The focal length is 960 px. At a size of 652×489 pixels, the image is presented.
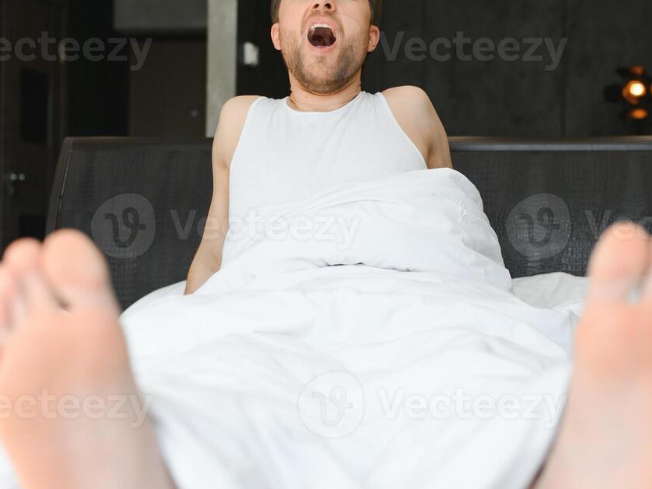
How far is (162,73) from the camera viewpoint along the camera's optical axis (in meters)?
6.98

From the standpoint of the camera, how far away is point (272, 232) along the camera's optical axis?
1493 mm

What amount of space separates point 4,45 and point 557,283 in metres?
4.35

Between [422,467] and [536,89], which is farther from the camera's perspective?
[536,89]

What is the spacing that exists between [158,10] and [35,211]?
1806 mm

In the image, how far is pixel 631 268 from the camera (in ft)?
2.30

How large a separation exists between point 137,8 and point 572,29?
3.16 m

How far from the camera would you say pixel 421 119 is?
1.77 m

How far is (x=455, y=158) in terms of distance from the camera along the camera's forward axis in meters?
2.18

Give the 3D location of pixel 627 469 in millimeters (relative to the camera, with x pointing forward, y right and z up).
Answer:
(690, 221, -165)

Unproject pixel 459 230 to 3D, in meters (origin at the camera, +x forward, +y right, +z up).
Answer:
(1.35, 0.19, 0.02)

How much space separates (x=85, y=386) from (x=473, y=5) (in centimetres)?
475

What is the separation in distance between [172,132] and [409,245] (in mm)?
5936

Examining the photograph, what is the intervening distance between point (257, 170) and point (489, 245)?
0.51 meters

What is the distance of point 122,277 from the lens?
7.34 ft

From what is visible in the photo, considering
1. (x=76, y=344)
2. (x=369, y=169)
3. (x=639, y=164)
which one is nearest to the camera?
(x=76, y=344)

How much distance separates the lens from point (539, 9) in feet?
16.6

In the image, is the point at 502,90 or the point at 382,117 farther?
the point at 502,90

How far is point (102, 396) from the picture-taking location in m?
0.68

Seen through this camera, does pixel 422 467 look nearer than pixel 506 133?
Yes

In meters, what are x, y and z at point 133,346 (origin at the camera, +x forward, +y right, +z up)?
(1.14, -0.22, -0.12)

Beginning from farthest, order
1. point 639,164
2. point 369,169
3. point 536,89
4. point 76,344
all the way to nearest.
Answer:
point 536,89, point 639,164, point 369,169, point 76,344

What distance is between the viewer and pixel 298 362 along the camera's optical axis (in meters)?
0.98
